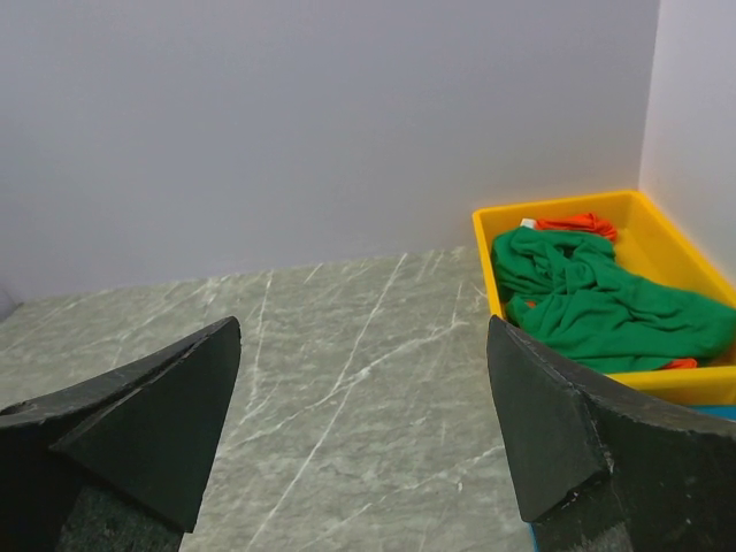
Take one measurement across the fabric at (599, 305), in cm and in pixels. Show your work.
Physical size ≈ 26.8 cm
Edges: (494, 247), (703, 362)
Size in pixels = sqrt((703 - 494)^2 + (362 - 247)^2) = 239 px
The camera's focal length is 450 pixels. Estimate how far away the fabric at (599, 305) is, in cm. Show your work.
Depth = focal length * physical size / size in pixels = 450 * 26.8 / 239 = 50.5 cm
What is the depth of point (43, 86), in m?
0.677
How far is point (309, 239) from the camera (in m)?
0.779
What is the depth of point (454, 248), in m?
0.754
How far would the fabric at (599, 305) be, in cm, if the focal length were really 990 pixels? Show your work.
Depth = focal length * physical size / size in pixels = 990 * 26.8 / 239 = 111.0 cm
